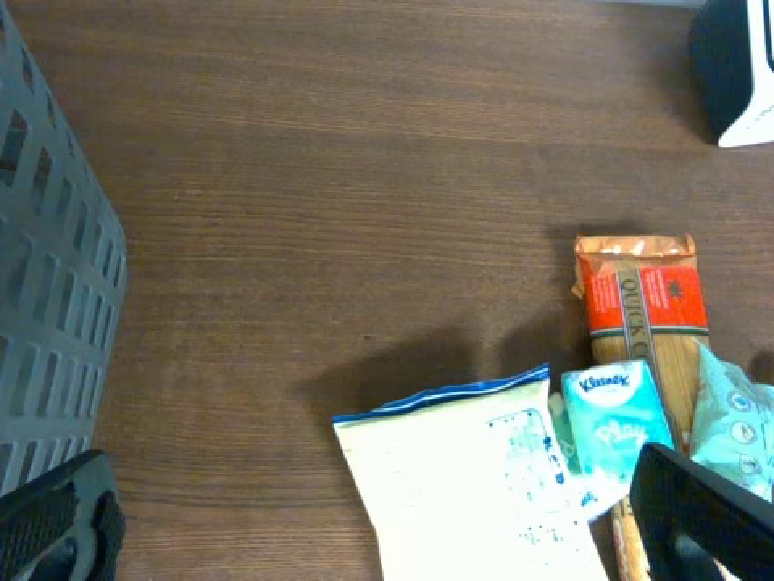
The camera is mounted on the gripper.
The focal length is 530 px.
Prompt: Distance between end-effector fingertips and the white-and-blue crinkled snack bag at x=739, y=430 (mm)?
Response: about 309 mm

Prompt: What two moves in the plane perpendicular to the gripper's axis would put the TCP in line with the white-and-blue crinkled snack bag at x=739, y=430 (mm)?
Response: right: 217 mm; down: 138 mm

